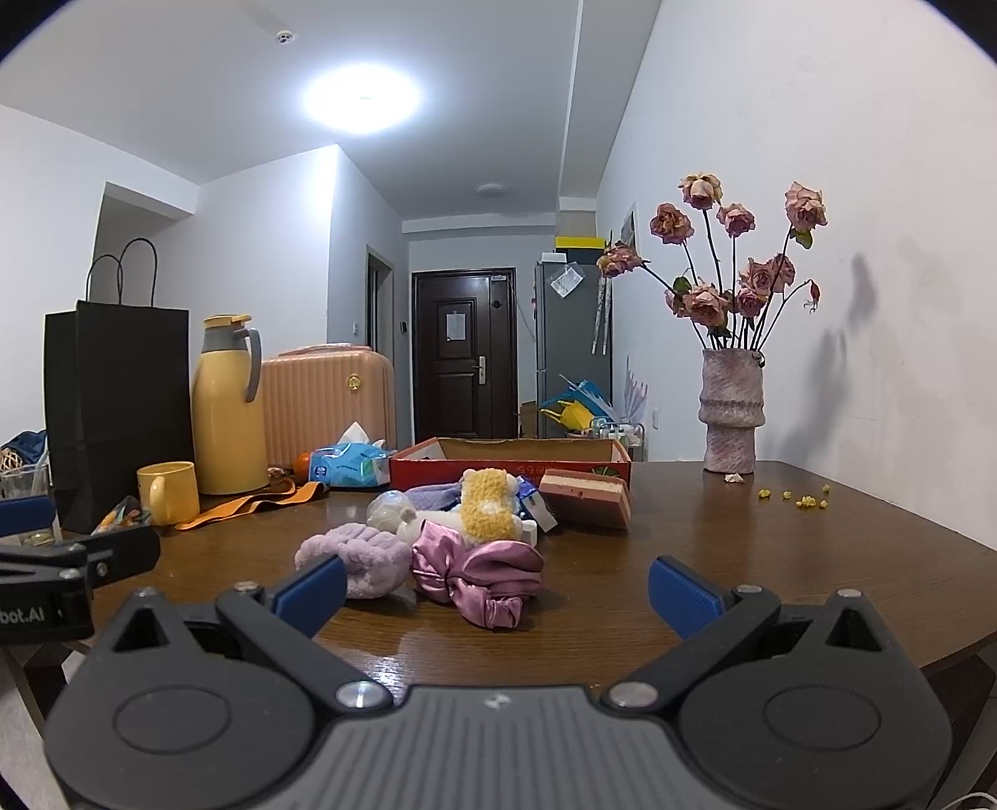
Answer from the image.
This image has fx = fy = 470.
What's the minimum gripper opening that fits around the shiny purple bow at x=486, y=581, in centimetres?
5.5
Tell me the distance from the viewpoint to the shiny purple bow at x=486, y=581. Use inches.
12.9
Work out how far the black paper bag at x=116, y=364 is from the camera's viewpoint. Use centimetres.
48.2
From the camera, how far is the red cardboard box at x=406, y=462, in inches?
24.2
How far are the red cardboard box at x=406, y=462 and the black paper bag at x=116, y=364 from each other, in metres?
0.462
